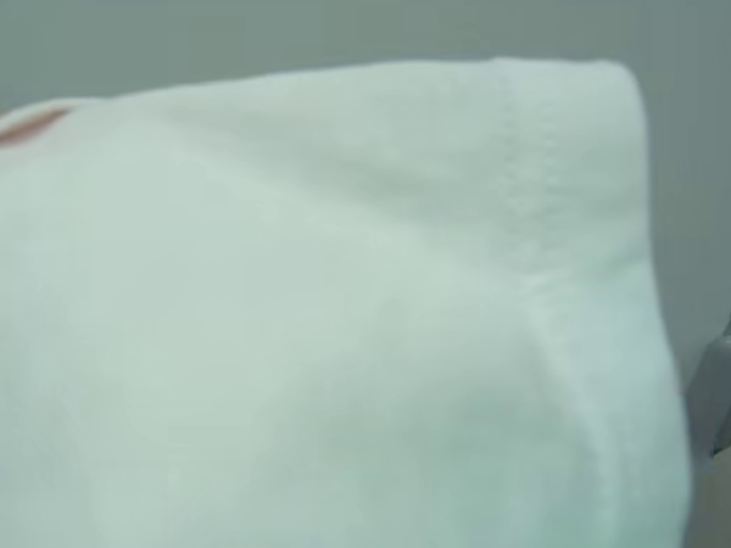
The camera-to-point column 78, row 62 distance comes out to 64.6 centimeters.
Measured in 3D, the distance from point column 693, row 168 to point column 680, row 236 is 6.5 centimeters.
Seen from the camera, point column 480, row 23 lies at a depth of 55.4 centimeters.
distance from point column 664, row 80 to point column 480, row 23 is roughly 15.7 centimeters
